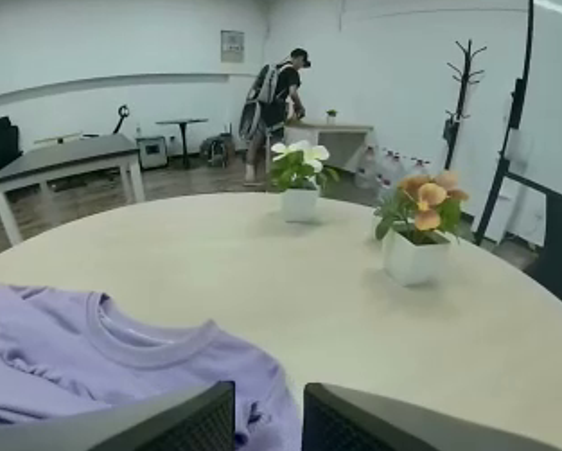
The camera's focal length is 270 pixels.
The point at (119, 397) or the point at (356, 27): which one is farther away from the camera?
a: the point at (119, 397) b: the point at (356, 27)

b

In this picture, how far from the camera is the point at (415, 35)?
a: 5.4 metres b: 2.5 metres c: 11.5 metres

b

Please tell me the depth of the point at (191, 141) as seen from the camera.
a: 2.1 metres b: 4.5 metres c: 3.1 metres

b

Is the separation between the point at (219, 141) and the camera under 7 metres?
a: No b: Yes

b

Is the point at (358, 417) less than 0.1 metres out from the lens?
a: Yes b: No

a

